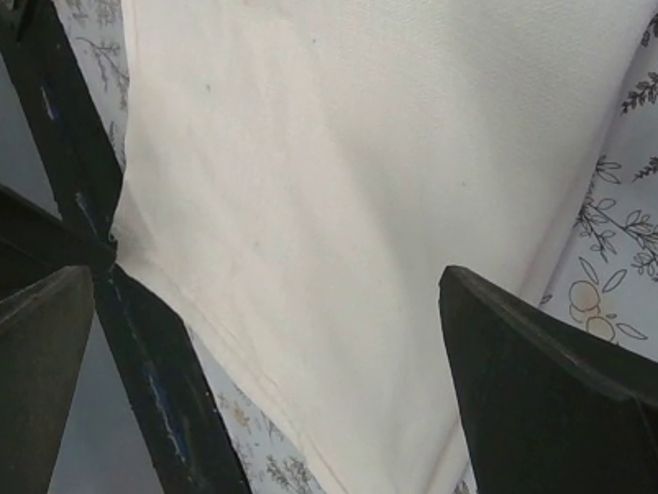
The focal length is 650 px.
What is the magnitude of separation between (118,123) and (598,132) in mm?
300

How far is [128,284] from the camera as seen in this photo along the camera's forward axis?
435mm

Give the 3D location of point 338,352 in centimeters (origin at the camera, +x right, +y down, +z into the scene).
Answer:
(0.4, 4.4, 27.8)

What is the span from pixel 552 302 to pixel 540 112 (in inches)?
2.42

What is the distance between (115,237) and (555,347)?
33.9 centimetres

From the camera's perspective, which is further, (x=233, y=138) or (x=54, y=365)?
(x=233, y=138)

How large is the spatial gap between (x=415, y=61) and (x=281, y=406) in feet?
0.619

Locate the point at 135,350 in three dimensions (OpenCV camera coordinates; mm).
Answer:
(-137, 73, 450)

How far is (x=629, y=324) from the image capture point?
0.190 metres

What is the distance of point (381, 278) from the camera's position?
0.248m

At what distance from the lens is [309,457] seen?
1.002ft

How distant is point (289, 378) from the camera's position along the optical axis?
1.024ft

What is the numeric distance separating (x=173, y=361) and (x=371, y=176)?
231mm

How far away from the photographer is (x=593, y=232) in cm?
19.0

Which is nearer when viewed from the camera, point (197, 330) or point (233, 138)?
point (233, 138)

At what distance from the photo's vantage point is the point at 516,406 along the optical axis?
10.9cm

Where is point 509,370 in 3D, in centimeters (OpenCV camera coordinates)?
(3.0, 2.0, 11.1)

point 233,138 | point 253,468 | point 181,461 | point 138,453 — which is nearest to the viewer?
point 233,138

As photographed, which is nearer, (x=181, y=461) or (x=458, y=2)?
(x=458, y=2)

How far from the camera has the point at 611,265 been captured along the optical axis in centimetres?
18.9

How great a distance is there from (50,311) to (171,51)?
228 millimetres

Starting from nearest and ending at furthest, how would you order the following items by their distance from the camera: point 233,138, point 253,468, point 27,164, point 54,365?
point 54,365
point 233,138
point 253,468
point 27,164

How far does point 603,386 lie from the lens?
8.4 cm
